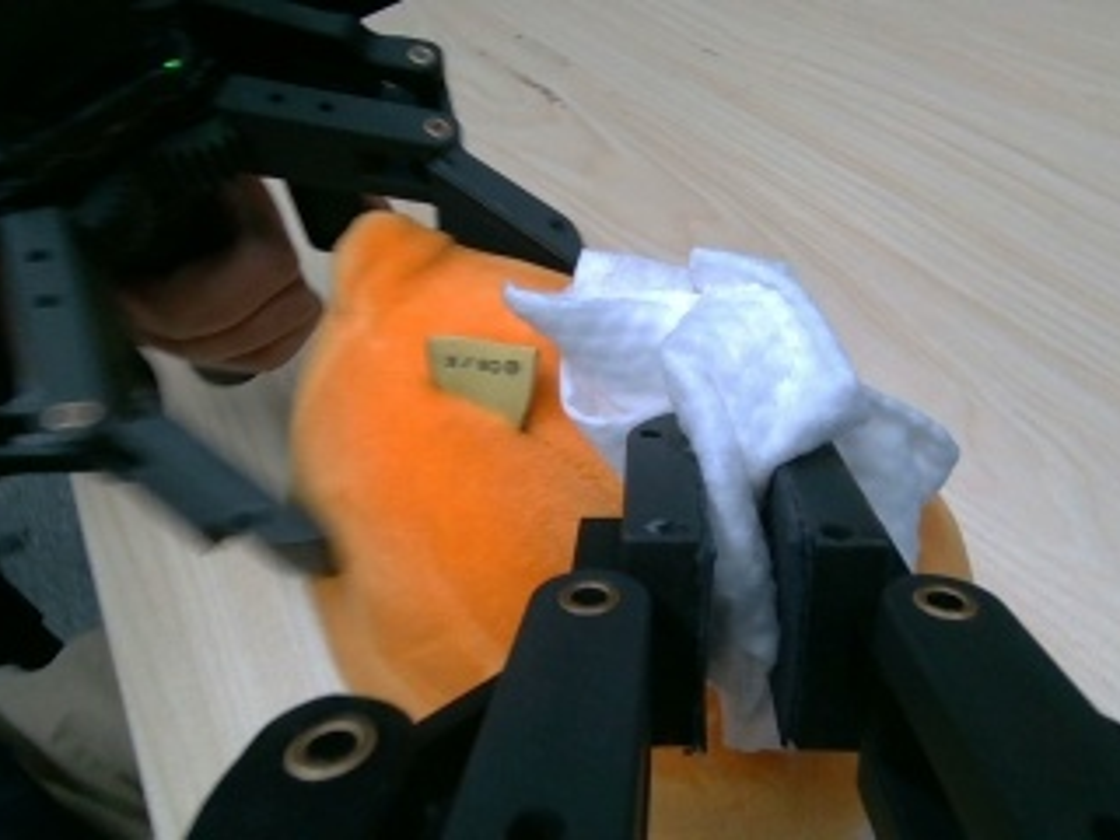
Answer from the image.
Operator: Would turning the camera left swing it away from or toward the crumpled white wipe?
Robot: away from
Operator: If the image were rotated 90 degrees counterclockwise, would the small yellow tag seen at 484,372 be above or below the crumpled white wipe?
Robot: below
